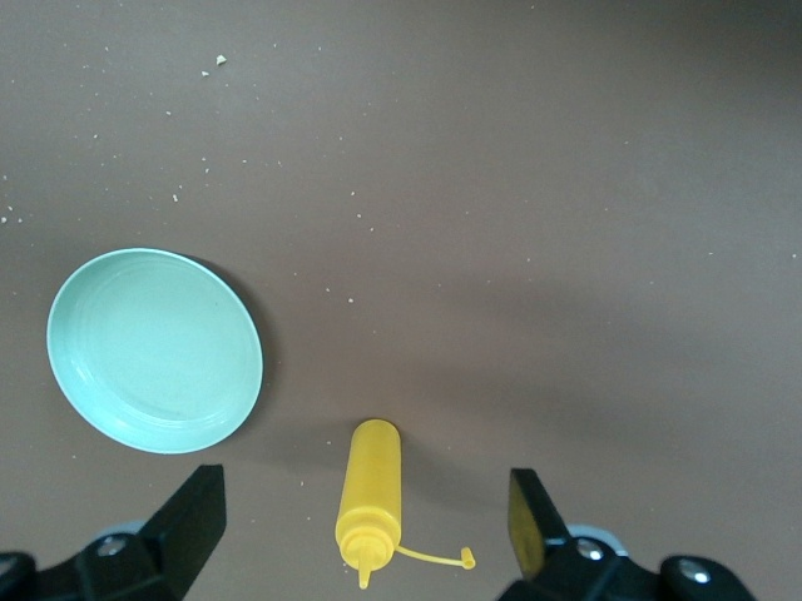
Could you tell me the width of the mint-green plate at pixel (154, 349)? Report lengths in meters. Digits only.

0.198

